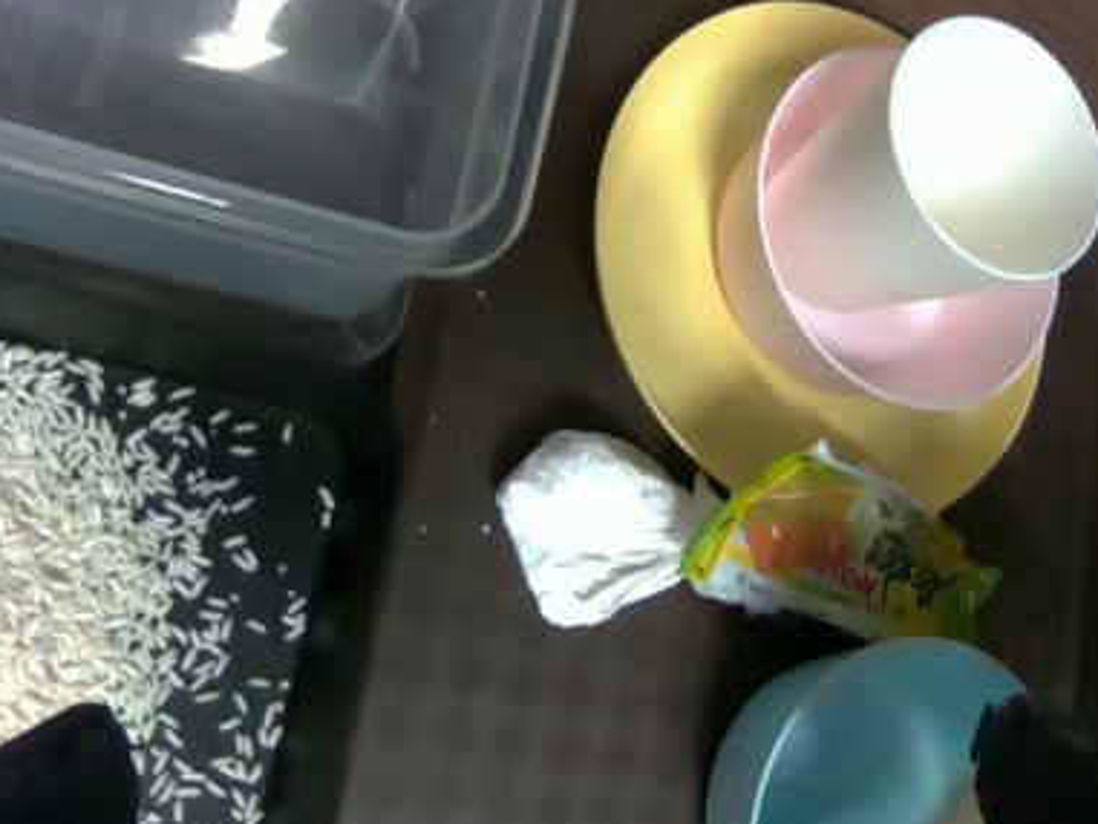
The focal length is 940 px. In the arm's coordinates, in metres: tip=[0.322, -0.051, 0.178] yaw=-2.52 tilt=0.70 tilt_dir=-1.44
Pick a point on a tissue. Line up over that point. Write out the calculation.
Tissue: pixel (595, 525)
Where the gripper would land: (303, 628)
Error right in the image ~ 0.077 m
Error up in the image ~ 0.030 m
Image right, in the arm's axes = (cos(yaw), sin(yaw)) = (cos(-2.52), sin(-2.52)) = (-0.813, -0.582)
Image up, in the arm's axes = (-sin(yaw), cos(yaw)) = (0.582, -0.813)
Move = error right * image right + error up * image up = 0.077 * (-0.813, -0.582) + 0.030 * (0.582, -0.813) = (-0.045, -0.069) m
New position = tip + move = (0.322, -0.051) + (-0.045, -0.069) = (0.277, -0.120) m
Distance to move = sqrt((-0.045)**2 + (-0.069)**2) = 0.082 m
Lined up already (within 0.02 m)? 0.082 >= 0.02, so no
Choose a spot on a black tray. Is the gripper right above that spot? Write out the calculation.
Black tray: pixel (289, 592)
Where the gripper would land: (303, 628)
Error right in the image ~ -0.005 m
Error up in the image ~ 0.010 m
Image right, in the arm's axes = (cos(yaw), sin(yaw)) = (cos(-2.52), sin(-2.52)) = (-0.813, -0.582)
Image up, in the arm's axes = (-sin(yaw), cos(yaw)) = (0.582, -0.813)
Move = error right * image right + error up * image up = -0.005 * (-0.813, -0.582) + 0.010 * (0.582, -0.813) = (0.010, -0.005) m
New position = tip + move = (0.322, -0.051) + (0.010, -0.005) = (0.332, -0.056) m
Distance to move = sqrt(0.010**2 + (-0.005)**2) = 0.011 m
Lined up (within 0.02 m)? 0.011 < 0.02, so yes
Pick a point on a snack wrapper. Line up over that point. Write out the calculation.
Snack wrapper: pixel (845, 548)
Where the gripper would land: (303, 628)
Error right in the image ~ 0.157 m
Error up in the image ~ 0.024 m
Image right, in the arm's axes = (cos(yaw), sin(yaw)) = (cos(-2.52), sin(-2.52)) = (-0.813, -0.582)
Image up, in the arm's axes = (-sin(yaw), cos(yaw)) = (0.582, -0.813)
Move = error right * image right + error up * image up = 0.157 * (-0.813, -0.582) + 0.024 * (0.582, -0.813) = (-0.114, -0.111) m
New position = tip + move = (0.322, -0.051) + (-0.114, -0.111) = (0.208, -0.162) m
Distance to move = sqrt((-0.114)**2 + (-0.111)**2) = 0.159 m
Lined up already (within 0.02 m)? 0.159 >= 0.02, so no
